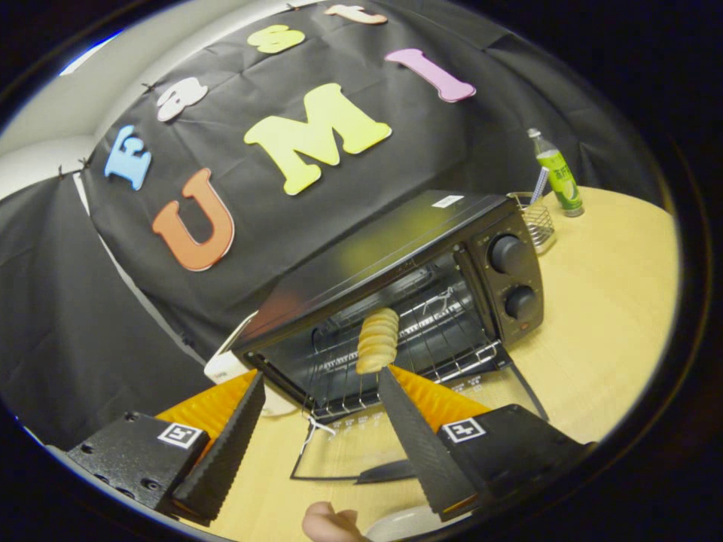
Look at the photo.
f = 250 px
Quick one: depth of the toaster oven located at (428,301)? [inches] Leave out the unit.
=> 14.1
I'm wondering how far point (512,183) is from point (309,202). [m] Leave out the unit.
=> 0.580
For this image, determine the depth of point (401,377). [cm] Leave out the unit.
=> 12.5
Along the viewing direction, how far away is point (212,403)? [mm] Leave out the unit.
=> 83
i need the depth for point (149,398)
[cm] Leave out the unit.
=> 47.6
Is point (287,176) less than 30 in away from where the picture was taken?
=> yes
